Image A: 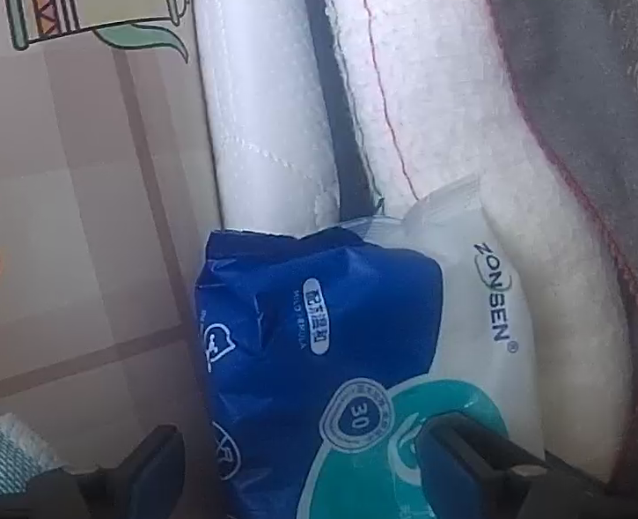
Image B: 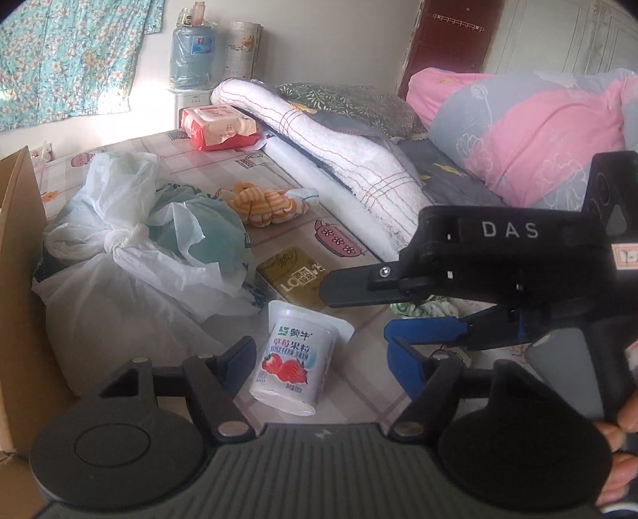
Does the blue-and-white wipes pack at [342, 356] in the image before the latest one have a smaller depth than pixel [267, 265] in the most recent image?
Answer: yep
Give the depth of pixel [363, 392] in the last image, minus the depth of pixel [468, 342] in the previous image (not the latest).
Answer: 6.4 centimeters
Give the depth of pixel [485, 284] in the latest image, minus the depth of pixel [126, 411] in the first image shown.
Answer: -7.6 centimeters
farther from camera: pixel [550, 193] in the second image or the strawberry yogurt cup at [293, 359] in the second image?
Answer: pixel [550, 193] in the second image
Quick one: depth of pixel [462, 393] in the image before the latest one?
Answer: ~16.1 centimeters
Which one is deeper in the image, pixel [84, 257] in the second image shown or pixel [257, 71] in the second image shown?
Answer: pixel [257, 71] in the second image shown
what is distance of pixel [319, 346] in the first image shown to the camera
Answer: ~15.2 centimeters
